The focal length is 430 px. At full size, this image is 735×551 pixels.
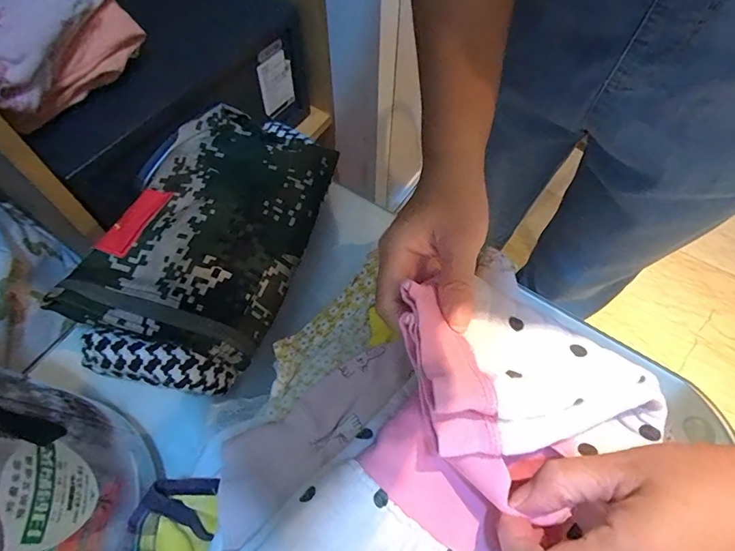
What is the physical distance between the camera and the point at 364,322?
363mm

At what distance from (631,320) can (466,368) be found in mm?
1021

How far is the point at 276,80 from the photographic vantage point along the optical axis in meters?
0.709

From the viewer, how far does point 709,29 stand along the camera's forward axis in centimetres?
29.3

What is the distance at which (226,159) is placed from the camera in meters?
0.427

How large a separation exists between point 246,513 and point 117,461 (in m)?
0.109

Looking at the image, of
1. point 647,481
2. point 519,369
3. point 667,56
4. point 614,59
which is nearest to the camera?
point 647,481

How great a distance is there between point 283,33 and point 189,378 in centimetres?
58.6

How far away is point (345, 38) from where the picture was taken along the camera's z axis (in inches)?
27.03

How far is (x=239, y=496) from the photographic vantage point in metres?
0.271

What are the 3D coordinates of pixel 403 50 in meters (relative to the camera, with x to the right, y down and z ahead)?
(0.060, -0.376, 0.716)

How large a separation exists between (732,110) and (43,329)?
0.857 m

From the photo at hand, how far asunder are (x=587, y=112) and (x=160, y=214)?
409 millimetres

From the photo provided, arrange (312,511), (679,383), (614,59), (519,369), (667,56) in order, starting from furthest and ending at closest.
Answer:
(679,383)
(614,59)
(667,56)
(519,369)
(312,511)

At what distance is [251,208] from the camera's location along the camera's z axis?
38.9cm

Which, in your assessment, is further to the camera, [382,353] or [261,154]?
[261,154]

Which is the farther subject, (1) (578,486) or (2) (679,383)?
(2) (679,383)

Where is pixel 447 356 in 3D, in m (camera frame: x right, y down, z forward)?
(0.043, 0.044, 0.234)

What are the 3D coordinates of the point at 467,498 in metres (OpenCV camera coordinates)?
(0.054, 0.121, 0.234)

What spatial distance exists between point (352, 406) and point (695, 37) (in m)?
0.355

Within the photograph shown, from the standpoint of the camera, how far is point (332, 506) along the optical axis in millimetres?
215

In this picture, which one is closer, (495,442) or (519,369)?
(495,442)

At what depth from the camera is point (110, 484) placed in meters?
0.292
